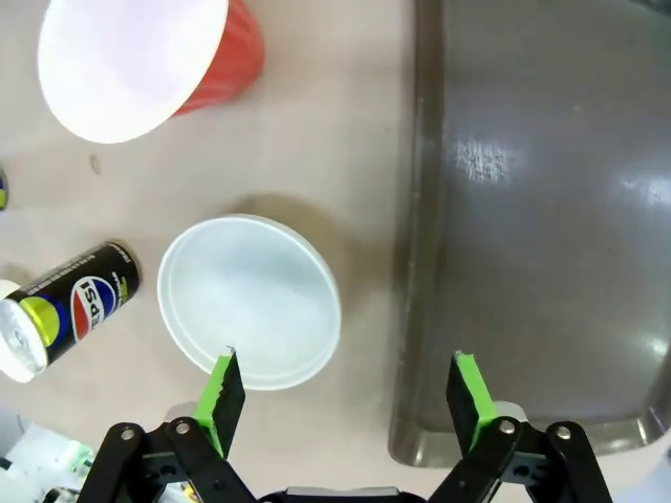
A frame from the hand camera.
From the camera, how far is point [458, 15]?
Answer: approximately 18.1 centimeters
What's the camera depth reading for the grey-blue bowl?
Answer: approximately 26.5 centimeters
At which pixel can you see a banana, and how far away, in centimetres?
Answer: no banana in view
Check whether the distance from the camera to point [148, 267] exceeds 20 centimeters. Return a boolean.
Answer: true
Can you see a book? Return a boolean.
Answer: false
